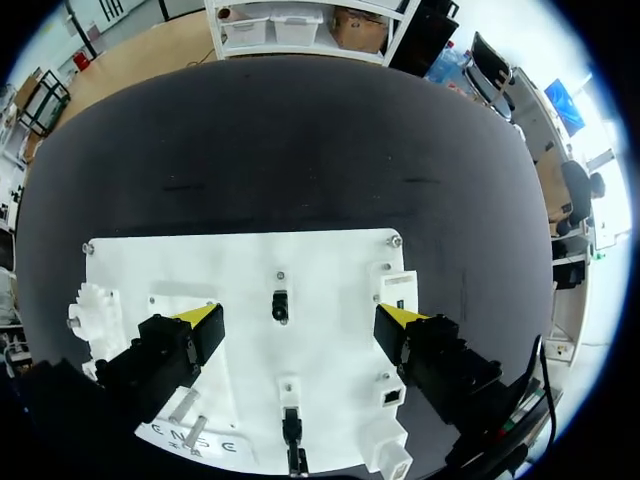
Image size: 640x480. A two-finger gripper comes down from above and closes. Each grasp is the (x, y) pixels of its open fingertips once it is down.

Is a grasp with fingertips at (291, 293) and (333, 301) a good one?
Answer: No

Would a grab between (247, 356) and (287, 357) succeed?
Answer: No

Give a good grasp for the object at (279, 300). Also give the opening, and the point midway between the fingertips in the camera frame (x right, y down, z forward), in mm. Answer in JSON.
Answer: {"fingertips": [[257, 301], [305, 302]], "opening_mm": 31, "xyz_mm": [-17, 45, 132]}

